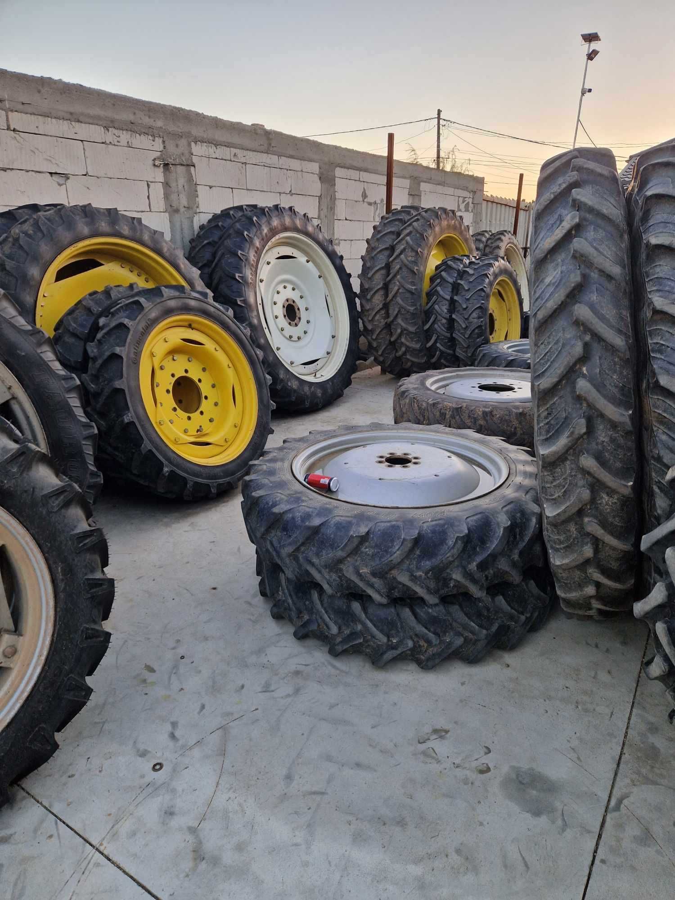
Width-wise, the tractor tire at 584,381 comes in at 0.32 m.
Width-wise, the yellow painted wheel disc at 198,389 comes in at 0.85 m.
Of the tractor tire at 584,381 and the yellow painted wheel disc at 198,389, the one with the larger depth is the yellow painted wheel disc.
